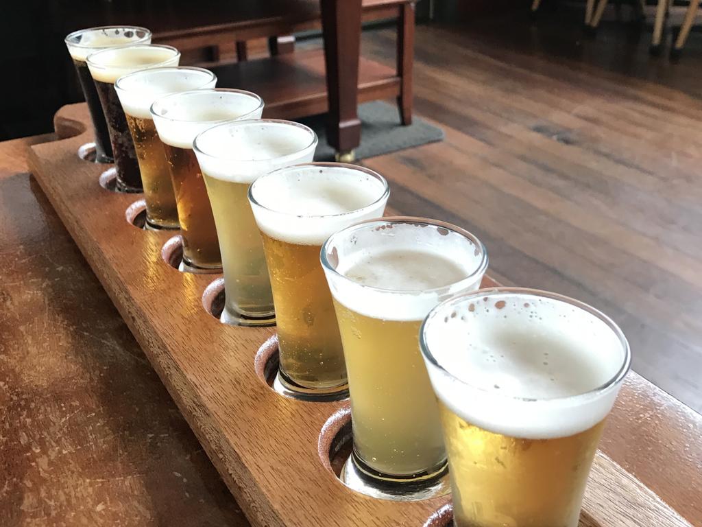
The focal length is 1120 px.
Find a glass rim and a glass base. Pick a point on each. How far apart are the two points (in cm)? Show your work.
Glass rim: pixel (535, 294), depth: about 39.4 cm
Glass base: pixel (393, 484), depth: about 43.6 cm
Difference in the image plane: about 8.8 cm
Depth difference = 43.6 - 39.4 = 4.2 cm
Total distance = sqrt(difference in the image plane^2 + depth difference^2) = sqrt(8.8^2 + 4.2^2) = 9.8 cm
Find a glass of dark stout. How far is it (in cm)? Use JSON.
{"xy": [112, 106], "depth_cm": 65.4}
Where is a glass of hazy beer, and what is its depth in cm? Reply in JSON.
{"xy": [388, 344], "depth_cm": 40.7}
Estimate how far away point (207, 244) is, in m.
0.58
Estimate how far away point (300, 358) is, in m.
0.49
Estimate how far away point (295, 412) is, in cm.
47.3
